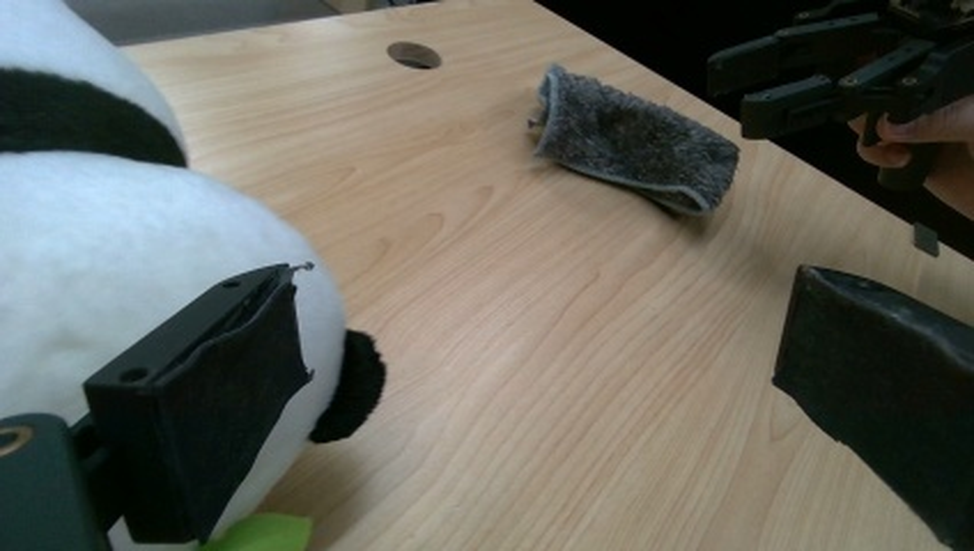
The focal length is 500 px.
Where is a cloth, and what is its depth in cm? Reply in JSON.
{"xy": [637, 141], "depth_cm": 36.5}
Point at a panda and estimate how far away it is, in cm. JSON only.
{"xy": [104, 265], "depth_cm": 10.2}
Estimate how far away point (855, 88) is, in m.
0.235
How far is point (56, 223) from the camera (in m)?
0.102
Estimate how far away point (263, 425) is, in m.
0.081
